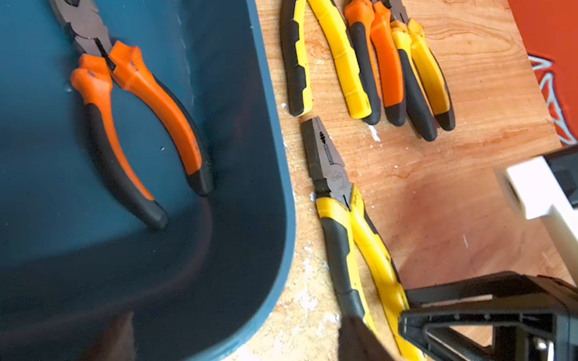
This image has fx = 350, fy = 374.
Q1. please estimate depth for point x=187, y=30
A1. It's 207 mm away.

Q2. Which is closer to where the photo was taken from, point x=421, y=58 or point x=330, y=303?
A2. That's point x=330, y=303.

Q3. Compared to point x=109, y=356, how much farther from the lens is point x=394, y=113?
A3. That's about 250 mm.

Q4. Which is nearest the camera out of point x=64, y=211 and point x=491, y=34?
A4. Point x=64, y=211, by the look of it.

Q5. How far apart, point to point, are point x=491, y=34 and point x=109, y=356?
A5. The distance is about 568 mm.

